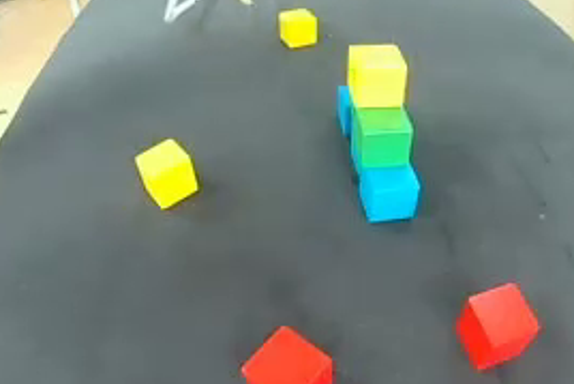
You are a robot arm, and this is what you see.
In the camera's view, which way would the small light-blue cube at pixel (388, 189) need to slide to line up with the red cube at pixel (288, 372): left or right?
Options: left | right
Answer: left
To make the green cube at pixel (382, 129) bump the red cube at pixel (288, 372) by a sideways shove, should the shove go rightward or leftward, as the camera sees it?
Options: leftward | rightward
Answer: leftward
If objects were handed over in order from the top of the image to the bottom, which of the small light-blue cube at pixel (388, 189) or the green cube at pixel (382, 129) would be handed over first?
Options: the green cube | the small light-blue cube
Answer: the green cube
